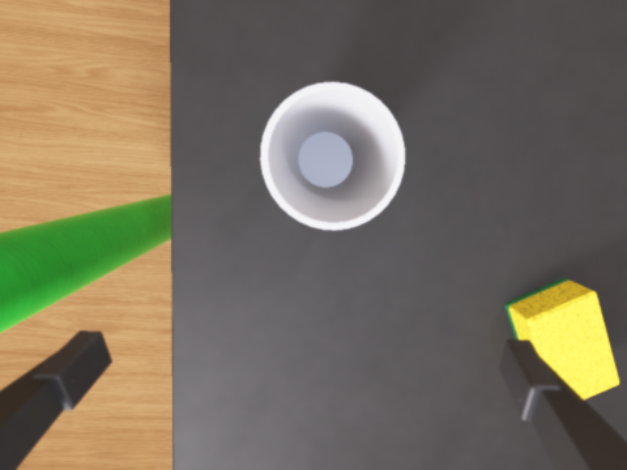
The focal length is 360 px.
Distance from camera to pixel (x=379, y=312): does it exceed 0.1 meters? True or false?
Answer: True
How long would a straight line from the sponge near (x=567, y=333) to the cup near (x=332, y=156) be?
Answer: 0.226 meters
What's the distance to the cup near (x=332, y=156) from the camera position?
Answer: 0.265 meters
